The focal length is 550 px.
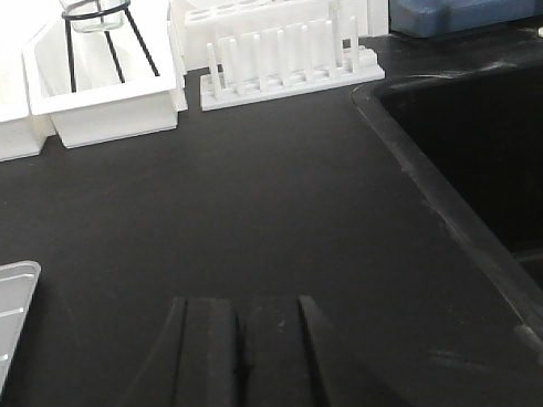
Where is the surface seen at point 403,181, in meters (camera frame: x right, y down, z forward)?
(0.108, -0.018, 0.454)

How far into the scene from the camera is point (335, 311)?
339mm

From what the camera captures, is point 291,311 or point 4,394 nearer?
point 291,311

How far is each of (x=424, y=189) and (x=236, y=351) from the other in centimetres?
36.7

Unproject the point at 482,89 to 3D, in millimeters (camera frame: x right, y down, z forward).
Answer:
(237, -130, 631)

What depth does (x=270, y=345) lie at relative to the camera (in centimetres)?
9.8

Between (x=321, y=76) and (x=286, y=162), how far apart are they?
0.638ft

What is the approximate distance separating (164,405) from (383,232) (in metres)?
0.33

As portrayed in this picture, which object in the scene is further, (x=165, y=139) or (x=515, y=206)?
(x=515, y=206)

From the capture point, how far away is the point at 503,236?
73.8 centimetres

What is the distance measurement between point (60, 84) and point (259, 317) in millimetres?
596

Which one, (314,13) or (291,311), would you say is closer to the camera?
(291,311)

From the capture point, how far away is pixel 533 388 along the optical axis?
0.28 metres

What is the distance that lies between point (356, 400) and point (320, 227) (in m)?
0.34

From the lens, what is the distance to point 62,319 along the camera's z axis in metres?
0.36

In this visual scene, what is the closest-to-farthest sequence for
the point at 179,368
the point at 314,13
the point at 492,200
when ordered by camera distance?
1. the point at 179,368
2. the point at 314,13
3. the point at 492,200

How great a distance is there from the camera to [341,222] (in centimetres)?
41.7

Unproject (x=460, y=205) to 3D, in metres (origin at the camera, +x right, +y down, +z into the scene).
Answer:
(0.139, 0.001, 0.412)

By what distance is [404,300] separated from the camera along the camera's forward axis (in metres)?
0.34

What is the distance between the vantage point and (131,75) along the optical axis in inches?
29.43

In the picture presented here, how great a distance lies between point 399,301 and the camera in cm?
33.8

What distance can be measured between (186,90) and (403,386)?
1.739 ft

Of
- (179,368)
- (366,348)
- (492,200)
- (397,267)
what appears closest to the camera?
(179,368)
